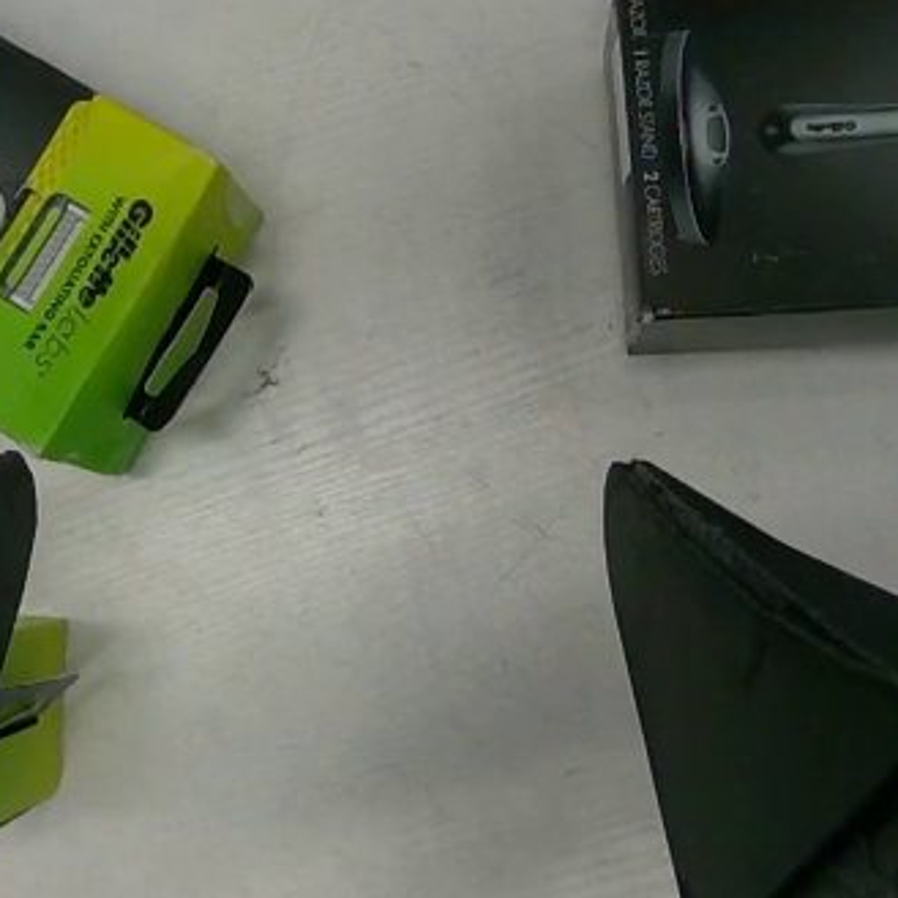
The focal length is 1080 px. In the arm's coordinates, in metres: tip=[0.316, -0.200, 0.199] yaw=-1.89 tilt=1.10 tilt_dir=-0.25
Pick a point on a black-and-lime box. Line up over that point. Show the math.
Black-and-lime box: at (9, 230)
Where the gripper would land: (434, 534)
Gap right in the image ≈ -0.117 m
Gap up in the image ≈ 0.083 m
Image right, in the arm's axes = (cos(yaw), sin(yaw)) = (cos(-1.89), sin(-1.89)) = (-0.314, -0.949)
Image up, in the arm's axes = (-sin(yaw), cos(yaw)) = (0.949, -0.314)
Move = gap right * image right + gap up * image up = -0.117 * (-0.314, -0.949) + 0.083 * (0.949, -0.314) = (0.116, 0.085) m
Goal = tip + move = (0.316, -0.200) + (0.116, 0.085) = (0.432, -0.115) m
Length of the move = sqrt(0.116^2 + 0.085^2) = 0.144 m
Lined up before moving (within 0.02 m)? 0.144 >= 0.02, so no
